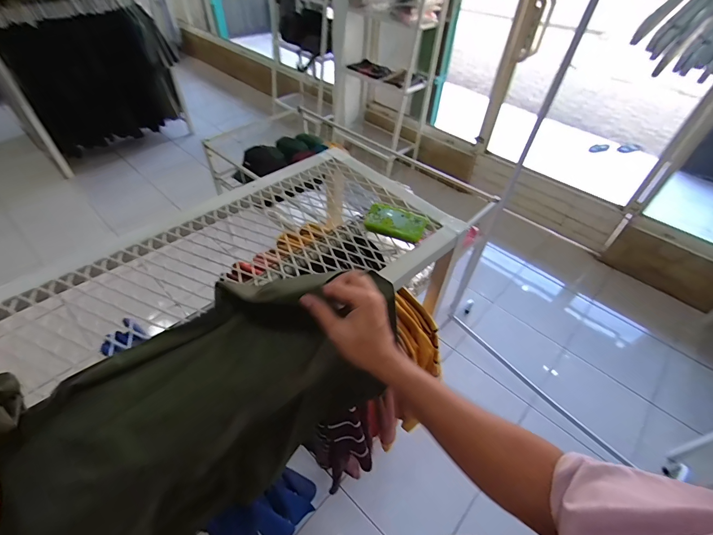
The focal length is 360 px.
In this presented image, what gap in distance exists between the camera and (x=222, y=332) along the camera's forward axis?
47.5 centimetres

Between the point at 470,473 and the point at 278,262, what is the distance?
41.5cm

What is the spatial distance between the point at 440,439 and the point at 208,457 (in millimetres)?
294

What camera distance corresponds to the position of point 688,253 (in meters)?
1.933

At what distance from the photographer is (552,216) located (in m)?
2.316

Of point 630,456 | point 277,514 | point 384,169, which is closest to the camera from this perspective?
point 277,514

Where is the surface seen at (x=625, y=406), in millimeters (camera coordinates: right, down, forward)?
(1282, 665, 1696)

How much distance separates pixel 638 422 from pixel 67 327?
2.189 metres

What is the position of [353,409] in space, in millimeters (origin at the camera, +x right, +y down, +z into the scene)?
(-6, 289, 722)

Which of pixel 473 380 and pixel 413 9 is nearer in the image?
pixel 473 380

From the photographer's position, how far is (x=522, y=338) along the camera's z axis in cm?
190.3

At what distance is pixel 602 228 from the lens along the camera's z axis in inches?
86.07

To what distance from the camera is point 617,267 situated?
87.43 inches

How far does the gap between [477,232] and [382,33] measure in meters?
1.744

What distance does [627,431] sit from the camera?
5.578 ft

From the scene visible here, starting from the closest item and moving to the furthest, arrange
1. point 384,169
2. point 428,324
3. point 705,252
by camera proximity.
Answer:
point 428,324 → point 705,252 → point 384,169

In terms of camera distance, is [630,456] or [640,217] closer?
[630,456]

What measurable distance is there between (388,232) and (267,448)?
42.7 centimetres

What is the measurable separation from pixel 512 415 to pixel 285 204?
1.532 meters

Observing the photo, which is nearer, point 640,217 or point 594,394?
point 594,394

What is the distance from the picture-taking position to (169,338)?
19.28 inches

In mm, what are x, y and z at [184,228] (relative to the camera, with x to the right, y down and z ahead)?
(-323, -73, 664)

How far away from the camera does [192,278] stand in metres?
0.584
